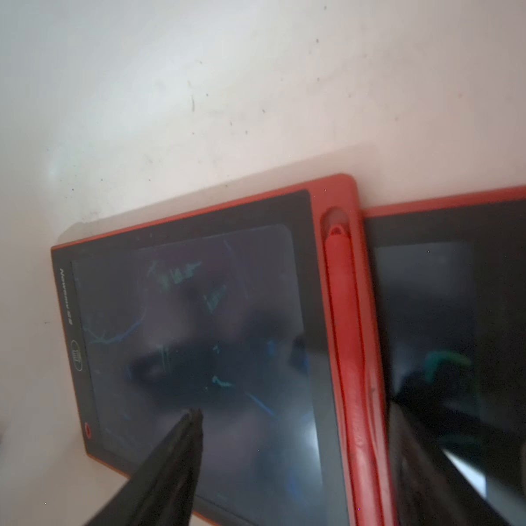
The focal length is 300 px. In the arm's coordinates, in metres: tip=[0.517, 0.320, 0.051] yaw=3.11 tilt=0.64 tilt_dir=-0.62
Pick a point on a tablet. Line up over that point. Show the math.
Tablet: at (495, 269)
Going straight down, the gripper lands at: (318, 400)
Gap right in the image ≈ 0.050 m
Gap up in the image ≈ 0.050 m
Image right, in the arm's axes = (cos(yaw), sin(yaw)) = (cos(3.11), sin(3.11)) = (-1.000, 0.032)
Image up, in the arm's axes = (-sin(yaw), cos(yaw)) = (-0.032, -1.000)
Move = gap right × image right + gap up × image up = 0.050 × (-1.000, 0.032) + 0.050 × (-0.032, -1.000) = (-0.052, -0.048) m
New position = tip + move = (0.517, 0.320) + (-0.052, -0.048) = (0.465, 0.272) m
Length of the move = √((-0.052)² + (-0.048)²) = 0.071 m
Already lined up (within 0.02 m)? 0.071 ≥ 0.02, so no
